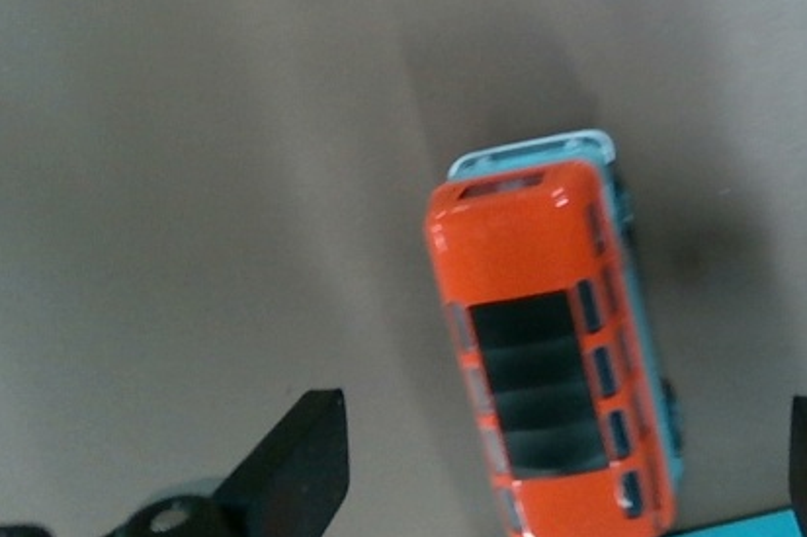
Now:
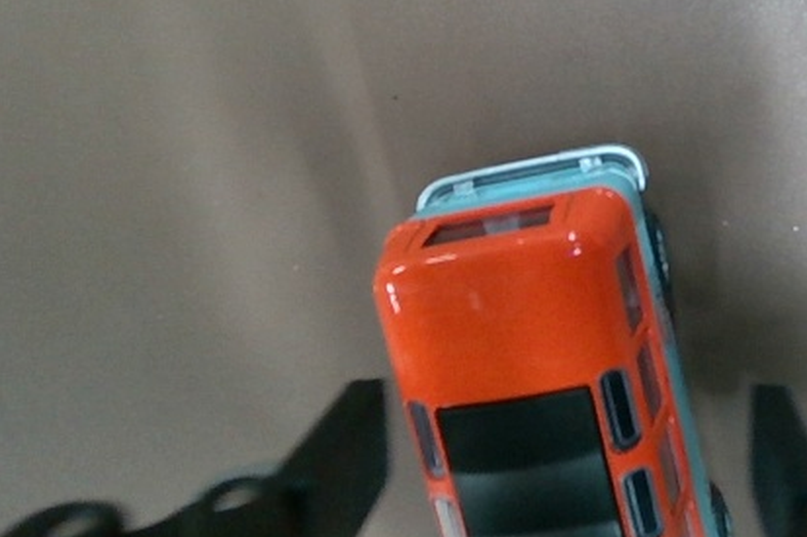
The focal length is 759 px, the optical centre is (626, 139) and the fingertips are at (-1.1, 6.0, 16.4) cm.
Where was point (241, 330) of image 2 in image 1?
[320, 265]
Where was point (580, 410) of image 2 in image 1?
[560, 306]
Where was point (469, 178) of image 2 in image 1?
[488, 154]
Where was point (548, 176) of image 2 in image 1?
[542, 153]
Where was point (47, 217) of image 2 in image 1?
[177, 186]
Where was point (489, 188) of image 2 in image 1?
[501, 161]
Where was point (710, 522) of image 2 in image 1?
[658, 397]
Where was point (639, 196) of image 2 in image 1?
[608, 166]
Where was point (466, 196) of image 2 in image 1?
[485, 166]
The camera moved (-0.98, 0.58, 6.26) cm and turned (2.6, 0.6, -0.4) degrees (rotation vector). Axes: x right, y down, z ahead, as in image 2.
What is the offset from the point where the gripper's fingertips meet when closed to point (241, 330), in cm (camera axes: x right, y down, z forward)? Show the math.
Match in image 1: (320, 265)
Lens distortion: small
With the camera's turn undone = (320, 265) rotated by (-2.6, -0.6, 0.4) degrees = (307, 299)
Shift in x = 307 − 241 = 66 px
Pixels from centre = 307 − 626 = -319 px
Depth = (focal length × move right − pixels from centre × move ahead) ÷ shift = (759 × (-0.98) − (-319) × 6.26) ÷ 66 = (-743.82 − (-1996.94)) ÷ 66 = 1253.12 ÷ 66 = 19.0 cm
Right of the camera = (x − centre x) × depth ÷ focal length = (241 − 626) × 19.0 ÷ 759 = -9.6 cm
Down from the camera = (y − centre y) × depth ÷ focal length = (330 − 139) × 19.0 ÷ 759 = 4.8 cm
From the fingertips = (right, down, depth) − fingertips = (-9.6, 4.8, 19.0) − (-1.1, 6.0, 16.4) = (-8.5, -1.2, 2.6) cm
Is that point where the fingertips would close? no
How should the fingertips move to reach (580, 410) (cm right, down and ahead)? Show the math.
Match in image 1: (560, 306)
Lens distortion: small
With the camera's turn undone = (560, 306) rotated by (-2.6, -0.6, 0.4) degrees = (550, 342)
Shift in y = 342 − 410 = -68 px
Pixels from centre = 342 − 139 = 203 px
Depth = (focal length × move down − pixels from centre × move ahead) ÷ shift = (759 × 0.58 − 203 × 6.26) ÷ (-68) = (440.22 − 1270.78) ÷ (-68) = -830.56 ÷ (-68) = 12.2 cm
Right of the camera = (x − centre x) × depth ÷ focal length = (580 − 626) × 12.2 ÷ 759 = -0.7 cm
Down from the camera = (y − centre y) × depth ÷ focal length = (410 − 139) × 12.2 ÷ 759 = 4.4 cm
From the fingertips = (right, down, depth) − fingertips = (-0.7, 4.4, 12.2) − (-1.1, 6.0, 16.4) = (0.4, -1.6, -4.2) cm
Is that point where the fingertips would close? no
